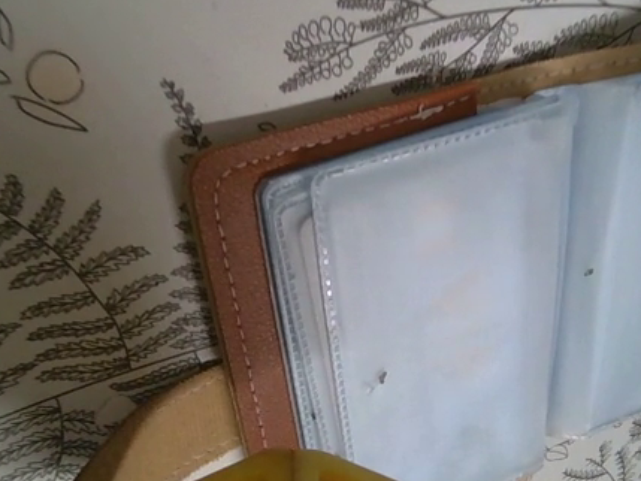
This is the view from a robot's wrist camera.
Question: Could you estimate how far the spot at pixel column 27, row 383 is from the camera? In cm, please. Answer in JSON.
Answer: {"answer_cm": 9}

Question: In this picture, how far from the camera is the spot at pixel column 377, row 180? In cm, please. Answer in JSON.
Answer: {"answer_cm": 10}

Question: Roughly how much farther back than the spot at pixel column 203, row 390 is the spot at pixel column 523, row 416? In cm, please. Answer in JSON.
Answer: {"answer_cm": 4}

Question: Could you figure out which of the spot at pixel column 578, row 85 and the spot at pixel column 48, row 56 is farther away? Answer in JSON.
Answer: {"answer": "spot at pixel column 578, row 85"}

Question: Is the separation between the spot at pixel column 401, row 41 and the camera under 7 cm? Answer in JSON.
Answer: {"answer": false}

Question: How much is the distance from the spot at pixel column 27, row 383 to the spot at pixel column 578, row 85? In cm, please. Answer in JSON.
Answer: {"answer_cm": 12}

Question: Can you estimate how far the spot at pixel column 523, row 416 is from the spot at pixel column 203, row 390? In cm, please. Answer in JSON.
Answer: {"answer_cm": 8}

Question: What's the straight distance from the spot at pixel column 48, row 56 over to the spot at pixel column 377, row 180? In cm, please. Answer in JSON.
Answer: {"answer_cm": 5}

